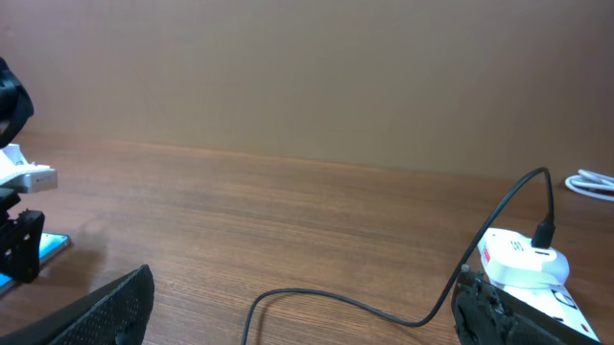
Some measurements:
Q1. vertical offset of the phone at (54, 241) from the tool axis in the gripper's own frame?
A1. down 17.0 centimetres

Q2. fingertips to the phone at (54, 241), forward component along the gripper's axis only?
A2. approx. 24.4 centimetres

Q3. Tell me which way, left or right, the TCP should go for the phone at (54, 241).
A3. left

